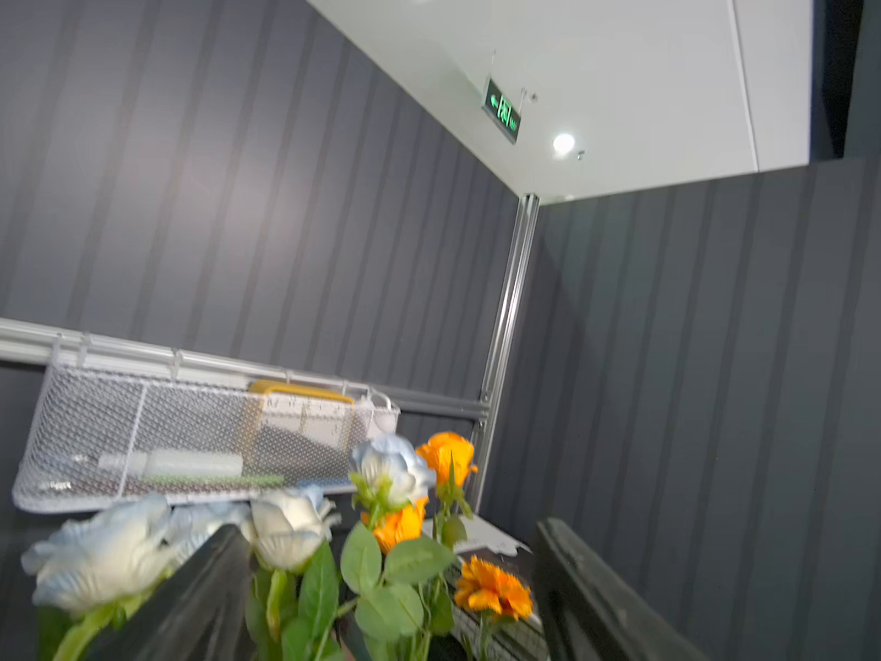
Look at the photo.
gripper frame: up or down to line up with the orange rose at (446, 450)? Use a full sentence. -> To aim directly at the orange rose at (446, 450), the end effector must shift, in its own frame, down.
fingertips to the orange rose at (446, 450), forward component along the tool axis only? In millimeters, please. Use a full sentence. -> To be level with the orange rose at (446, 450), the gripper must still advance 278 mm.
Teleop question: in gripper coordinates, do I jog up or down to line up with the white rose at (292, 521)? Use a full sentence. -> To aim directly at the white rose at (292, 521), the end effector must shift, in its own frame, down.
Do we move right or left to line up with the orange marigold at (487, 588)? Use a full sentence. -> Aligning the TCP with the orange marigold at (487, 588) requires a shift to the right.
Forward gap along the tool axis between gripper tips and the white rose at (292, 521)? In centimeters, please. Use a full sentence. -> The remaining forward travel before the fingers are even with the white rose at (292, 521) is 12.8 cm.
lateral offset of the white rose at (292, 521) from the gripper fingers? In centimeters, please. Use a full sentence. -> The horizontal offset in the image from the tool tip to the white rose at (292, 521) is 7.0 cm left.
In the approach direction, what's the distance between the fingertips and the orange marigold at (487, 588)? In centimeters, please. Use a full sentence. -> The forward offset of the orange marigold at (487, 588) from the gripper's fingertips along the gripper's pointing direction is 15.5 cm.
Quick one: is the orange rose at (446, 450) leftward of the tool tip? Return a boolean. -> false
